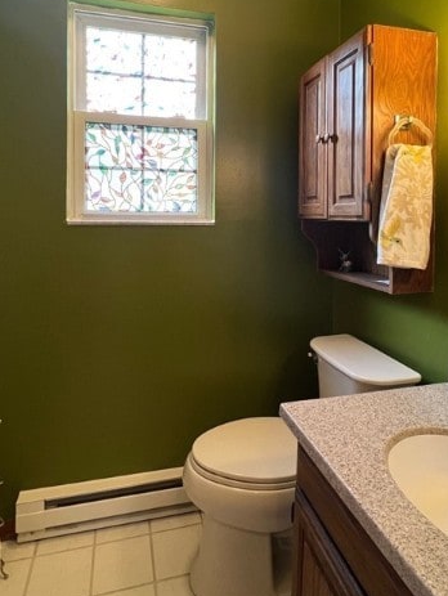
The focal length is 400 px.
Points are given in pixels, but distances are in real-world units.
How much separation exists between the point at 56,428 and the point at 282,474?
940 millimetres

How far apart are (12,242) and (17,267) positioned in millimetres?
97

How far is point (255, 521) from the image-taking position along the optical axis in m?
1.39

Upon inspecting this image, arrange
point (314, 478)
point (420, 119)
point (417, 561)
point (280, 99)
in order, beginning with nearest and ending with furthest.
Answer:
1. point (417, 561)
2. point (314, 478)
3. point (420, 119)
4. point (280, 99)

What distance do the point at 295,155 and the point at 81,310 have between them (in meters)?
1.15

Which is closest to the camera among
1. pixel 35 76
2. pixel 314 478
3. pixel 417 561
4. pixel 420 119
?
pixel 417 561

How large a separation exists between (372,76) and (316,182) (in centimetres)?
46

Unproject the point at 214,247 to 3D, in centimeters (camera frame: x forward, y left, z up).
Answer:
(175, 4, 24)

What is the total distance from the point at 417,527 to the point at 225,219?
4.20 ft

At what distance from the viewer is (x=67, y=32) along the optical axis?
56.5 inches

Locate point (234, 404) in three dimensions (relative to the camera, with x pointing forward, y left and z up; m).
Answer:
(1.92, -0.05, -0.46)

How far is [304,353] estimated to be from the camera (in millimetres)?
1953

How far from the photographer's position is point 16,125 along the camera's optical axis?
4.77ft

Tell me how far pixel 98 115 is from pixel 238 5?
78 centimetres

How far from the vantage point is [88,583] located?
5.26ft

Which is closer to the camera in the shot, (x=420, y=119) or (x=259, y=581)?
(x=420, y=119)

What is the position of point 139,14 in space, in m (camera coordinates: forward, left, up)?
(1.54, 0.36, 1.22)

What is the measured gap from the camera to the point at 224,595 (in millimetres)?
1508

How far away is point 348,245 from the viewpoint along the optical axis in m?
1.78

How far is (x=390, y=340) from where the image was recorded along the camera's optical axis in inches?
61.9

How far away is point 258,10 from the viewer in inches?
62.4

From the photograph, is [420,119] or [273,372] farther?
[273,372]

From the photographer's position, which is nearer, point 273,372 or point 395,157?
point 395,157
